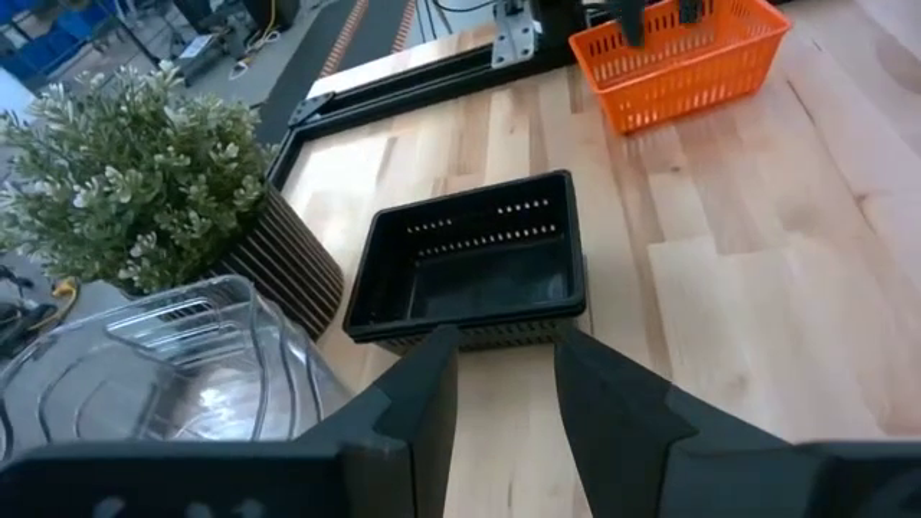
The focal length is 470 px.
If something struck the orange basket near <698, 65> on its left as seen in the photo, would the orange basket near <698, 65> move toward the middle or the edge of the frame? The edge.
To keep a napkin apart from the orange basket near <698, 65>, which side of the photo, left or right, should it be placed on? Left.
